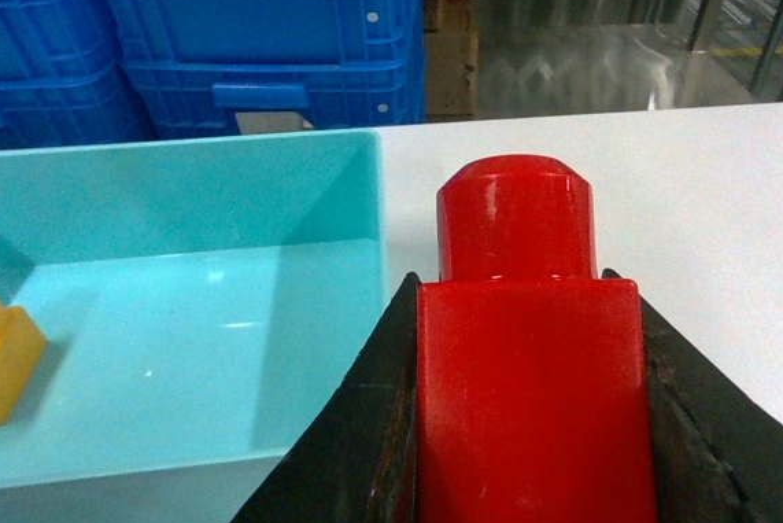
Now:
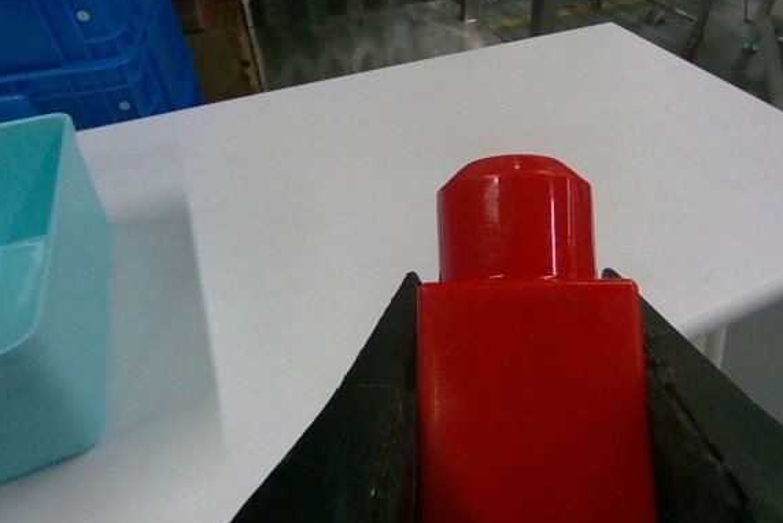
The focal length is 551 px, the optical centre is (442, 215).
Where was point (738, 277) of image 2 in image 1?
out of view
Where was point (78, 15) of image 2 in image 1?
[368, 16]
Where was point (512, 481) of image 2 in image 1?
moved
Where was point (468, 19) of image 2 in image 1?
[697, 50]
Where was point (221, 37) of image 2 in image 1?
[453, 40]
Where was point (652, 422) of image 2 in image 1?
on the gripper
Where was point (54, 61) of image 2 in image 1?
[334, 56]
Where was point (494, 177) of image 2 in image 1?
moved
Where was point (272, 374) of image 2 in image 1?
hidden
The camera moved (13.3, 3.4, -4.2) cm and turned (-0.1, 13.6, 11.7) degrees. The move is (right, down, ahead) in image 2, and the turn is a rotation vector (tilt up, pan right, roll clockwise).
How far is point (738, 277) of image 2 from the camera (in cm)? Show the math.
Same point in image 1: out of view, so can't triangulate
Estimated depth ≈ 43.5 cm
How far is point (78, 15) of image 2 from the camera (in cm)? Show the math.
Same point in image 1: (368, 16)
Lens distortion: small
With the camera's turn undone = (368, 16) rotated by (0.1, -13.6, -11.7) degrees = (185, 35)
Shift in x = 185 − 78 = 107 px
Pixels from centre = 185 − 442 = -257 px
Depth = (focal length × move right − pixels from centre × move ahead) / shift = (551 × 13.3 − (-257) × (-4.2)) / 107 = (7328.3 − 1079.4) / 107 = 6248.9 / 107 = 58.4 cm
